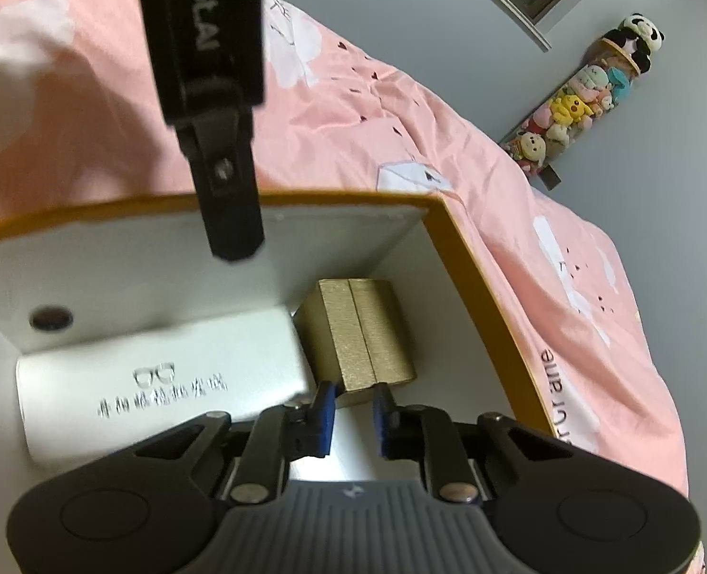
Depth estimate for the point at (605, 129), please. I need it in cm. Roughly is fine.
139

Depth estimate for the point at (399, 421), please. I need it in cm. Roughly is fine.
10

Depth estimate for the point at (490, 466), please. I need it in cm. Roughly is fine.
7

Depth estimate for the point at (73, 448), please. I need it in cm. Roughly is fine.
11

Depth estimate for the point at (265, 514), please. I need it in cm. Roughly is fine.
5

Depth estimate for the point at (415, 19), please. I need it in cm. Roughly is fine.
105

